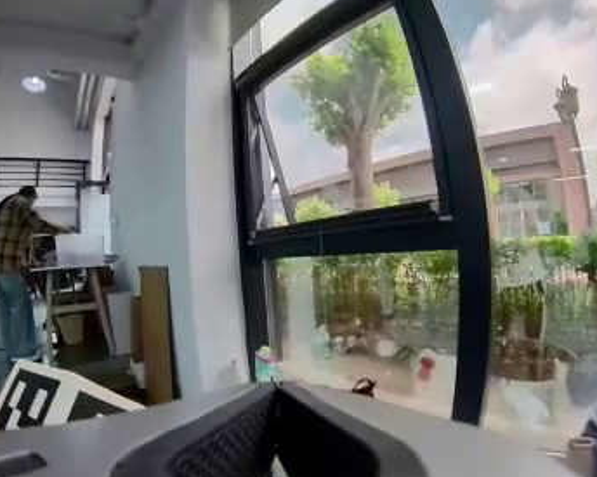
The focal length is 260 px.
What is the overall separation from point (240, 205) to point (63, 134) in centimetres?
666.1

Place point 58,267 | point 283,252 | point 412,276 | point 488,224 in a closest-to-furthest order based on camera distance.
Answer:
point 488,224 → point 412,276 → point 283,252 → point 58,267

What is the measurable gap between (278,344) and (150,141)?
1.411 metres

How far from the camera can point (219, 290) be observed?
1082 millimetres

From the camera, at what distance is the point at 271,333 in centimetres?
123.7

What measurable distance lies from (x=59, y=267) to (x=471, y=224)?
2.238 meters

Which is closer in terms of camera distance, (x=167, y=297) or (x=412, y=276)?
(x=412, y=276)

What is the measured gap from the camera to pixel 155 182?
1322 mm

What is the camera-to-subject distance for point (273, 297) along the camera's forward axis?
4.167ft

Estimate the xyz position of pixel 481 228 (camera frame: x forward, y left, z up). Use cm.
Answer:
(53.7, -41.6, 2.8)

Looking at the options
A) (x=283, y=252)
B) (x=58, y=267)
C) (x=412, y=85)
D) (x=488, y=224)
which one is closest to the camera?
(x=488, y=224)

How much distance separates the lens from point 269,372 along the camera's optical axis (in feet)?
3.067

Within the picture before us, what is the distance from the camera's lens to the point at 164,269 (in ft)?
4.080

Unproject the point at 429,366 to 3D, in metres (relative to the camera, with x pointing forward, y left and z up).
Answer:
(0.815, -0.468, -0.443)

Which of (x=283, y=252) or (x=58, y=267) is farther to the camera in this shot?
(x=58, y=267)

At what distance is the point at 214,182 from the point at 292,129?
414 mm

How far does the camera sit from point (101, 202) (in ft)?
13.579

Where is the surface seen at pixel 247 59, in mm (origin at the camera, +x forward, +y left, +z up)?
(1244, 257, 958)

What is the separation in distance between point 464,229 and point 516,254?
180 mm

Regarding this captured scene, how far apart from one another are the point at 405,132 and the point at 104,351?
2.474 metres

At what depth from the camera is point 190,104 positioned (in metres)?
1.047

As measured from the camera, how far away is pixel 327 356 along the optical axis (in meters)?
1.131

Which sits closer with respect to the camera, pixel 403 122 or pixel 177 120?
pixel 403 122
